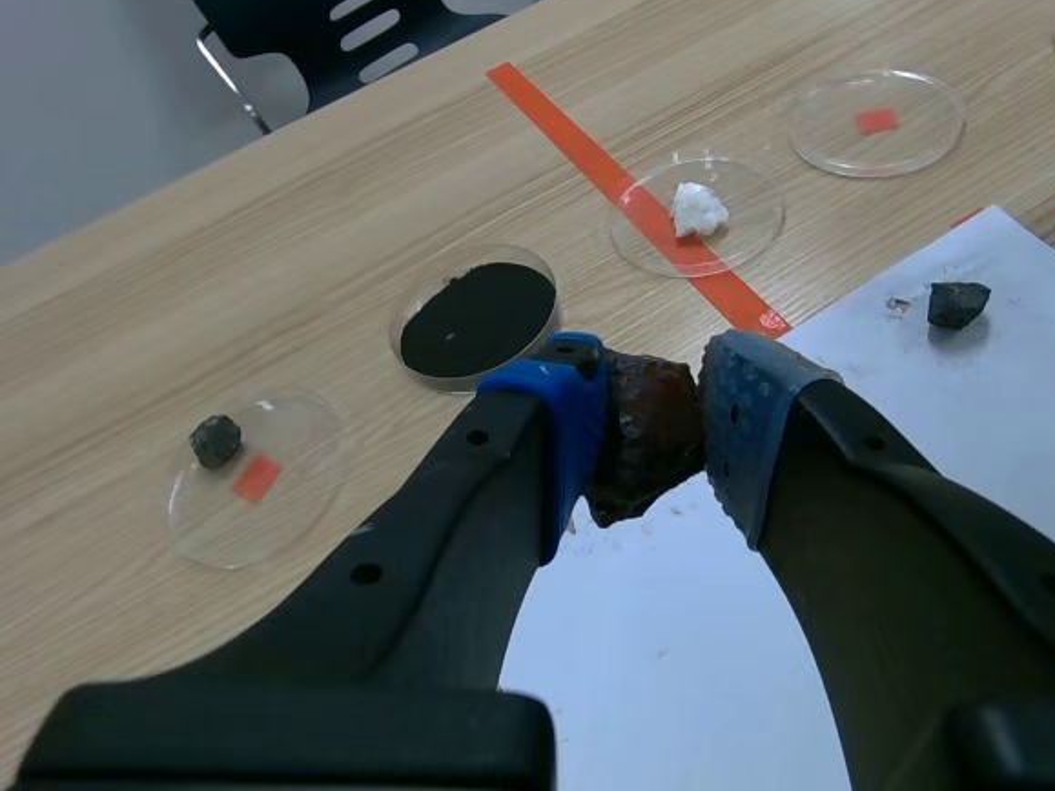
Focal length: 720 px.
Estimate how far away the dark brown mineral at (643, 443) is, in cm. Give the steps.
Real span ≈ 2.0 cm
Opposite edges: (608, 438), (703, 452)
Apparent span = √((703 − 608)² + (452 − 438)²) = 96 px
Distance from the camera = focal length × real span / apparent span = 720 × 2.0 / 96 = 15.0 cm
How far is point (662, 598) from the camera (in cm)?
26.5
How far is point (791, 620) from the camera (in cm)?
25.1
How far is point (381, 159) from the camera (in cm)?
48.1
